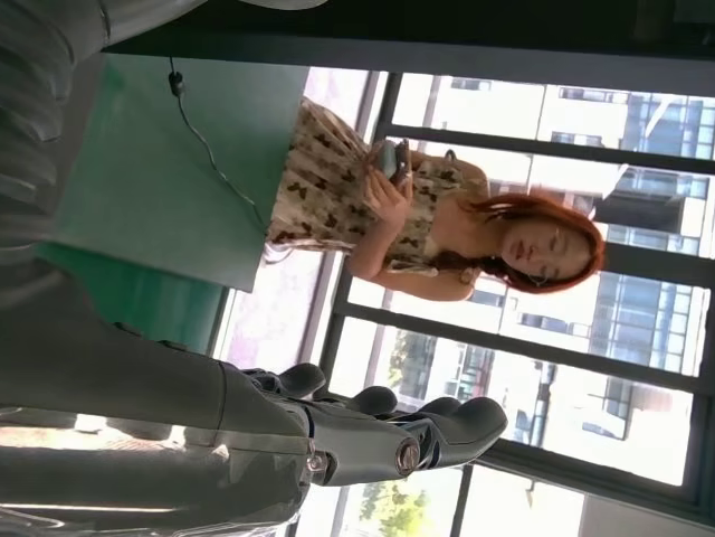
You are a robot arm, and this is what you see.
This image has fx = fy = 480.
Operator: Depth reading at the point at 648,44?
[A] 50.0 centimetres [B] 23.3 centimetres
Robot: [B] 23.3 centimetres
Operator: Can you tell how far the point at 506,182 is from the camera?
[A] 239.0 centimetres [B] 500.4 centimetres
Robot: [A] 239.0 centimetres
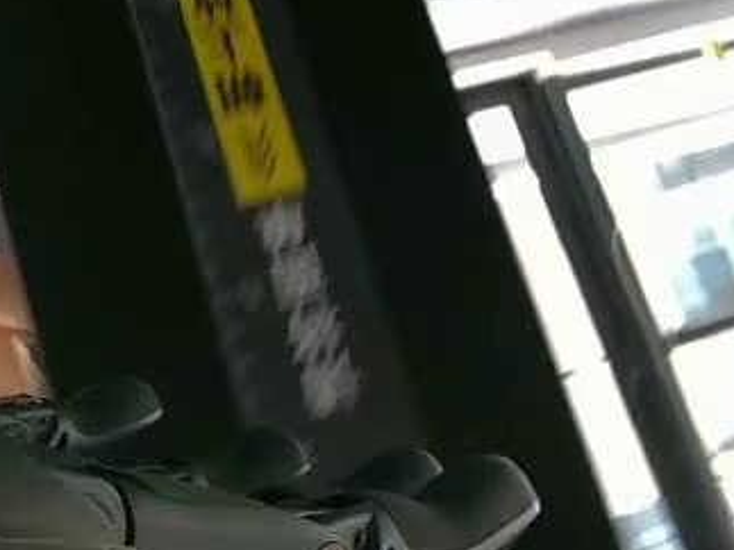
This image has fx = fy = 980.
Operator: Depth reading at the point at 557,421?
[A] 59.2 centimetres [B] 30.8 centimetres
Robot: [B] 30.8 centimetres
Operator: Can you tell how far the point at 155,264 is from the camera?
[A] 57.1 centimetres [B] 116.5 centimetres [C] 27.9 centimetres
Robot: [C] 27.9 centimetres
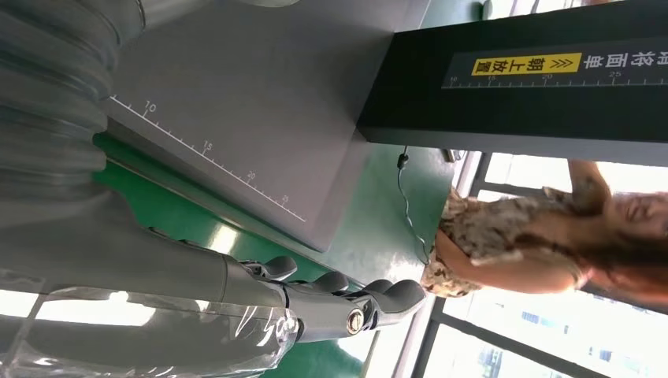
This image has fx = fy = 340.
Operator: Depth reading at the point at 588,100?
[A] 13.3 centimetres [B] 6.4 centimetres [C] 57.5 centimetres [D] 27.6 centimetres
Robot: [D] 27.6 centimetres
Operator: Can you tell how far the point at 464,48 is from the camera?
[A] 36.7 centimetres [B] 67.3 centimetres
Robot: [A] 36.7 centimetres
